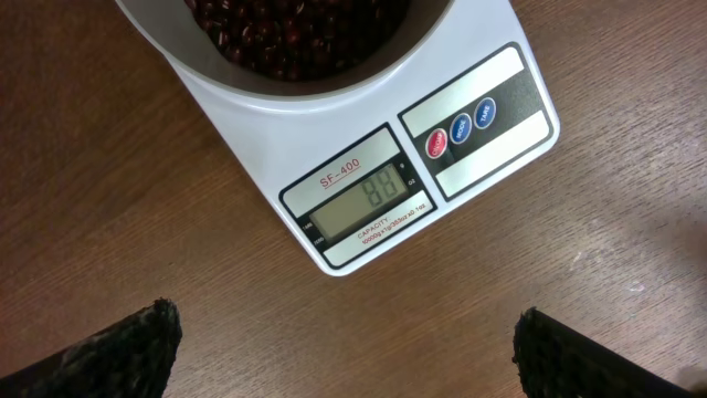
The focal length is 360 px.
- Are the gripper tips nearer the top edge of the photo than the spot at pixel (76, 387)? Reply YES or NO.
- YES.
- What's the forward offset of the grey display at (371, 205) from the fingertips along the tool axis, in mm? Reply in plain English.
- The approach-axis offset between the TCP and the grey display at (371, 205) is 103 mm.
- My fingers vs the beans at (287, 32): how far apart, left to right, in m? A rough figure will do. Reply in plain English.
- Centering the tool tip on the beans at (287, 32) calls for a sideways translation of 0.03 m to the left.
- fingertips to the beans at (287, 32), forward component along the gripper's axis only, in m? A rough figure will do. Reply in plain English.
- To be level with the beans at (287, 32), the gripper must still advance 0.09 m.
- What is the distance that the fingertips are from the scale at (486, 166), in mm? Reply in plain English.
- The scale at (486, 166) lies roughly 133 mm from the fingertips.
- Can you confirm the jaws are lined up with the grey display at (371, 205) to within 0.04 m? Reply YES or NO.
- YES
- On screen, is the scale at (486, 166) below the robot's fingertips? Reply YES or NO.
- NO.
